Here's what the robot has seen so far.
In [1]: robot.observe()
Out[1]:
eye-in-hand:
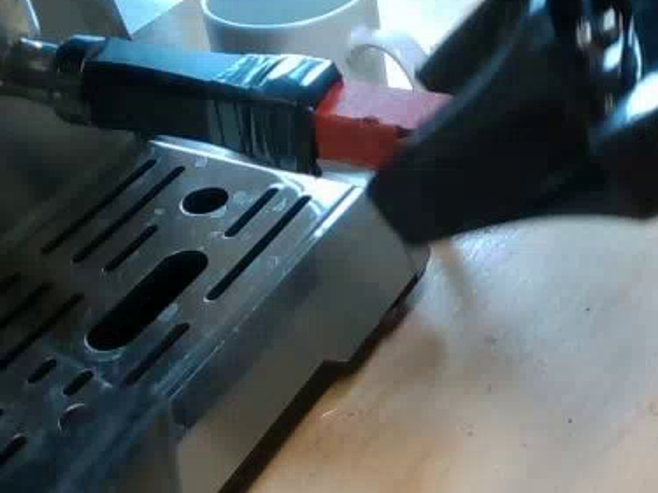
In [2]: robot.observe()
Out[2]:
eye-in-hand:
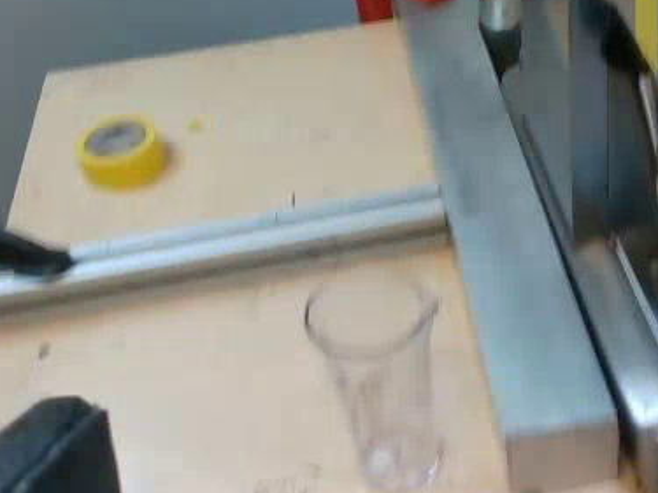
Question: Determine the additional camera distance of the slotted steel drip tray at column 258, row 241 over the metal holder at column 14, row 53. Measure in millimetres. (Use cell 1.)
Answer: 75 millimeters

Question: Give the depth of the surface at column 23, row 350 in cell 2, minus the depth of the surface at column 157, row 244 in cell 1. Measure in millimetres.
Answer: 221 millimeters

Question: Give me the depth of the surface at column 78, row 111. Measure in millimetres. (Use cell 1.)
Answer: 319 millimeters

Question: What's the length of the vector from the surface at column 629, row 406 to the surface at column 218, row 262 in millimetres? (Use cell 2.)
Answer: 262 millimeters

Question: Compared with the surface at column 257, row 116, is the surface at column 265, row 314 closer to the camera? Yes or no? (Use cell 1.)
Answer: No

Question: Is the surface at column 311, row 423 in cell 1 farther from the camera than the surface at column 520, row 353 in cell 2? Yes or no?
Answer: No

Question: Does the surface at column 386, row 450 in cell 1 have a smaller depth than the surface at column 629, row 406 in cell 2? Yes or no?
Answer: Yes

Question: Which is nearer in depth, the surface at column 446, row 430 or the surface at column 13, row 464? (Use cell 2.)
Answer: The surface at column 13, row 464

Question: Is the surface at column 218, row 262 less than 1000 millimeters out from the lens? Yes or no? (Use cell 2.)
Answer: Yes

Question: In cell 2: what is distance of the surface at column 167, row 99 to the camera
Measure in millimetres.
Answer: 804 millimeters

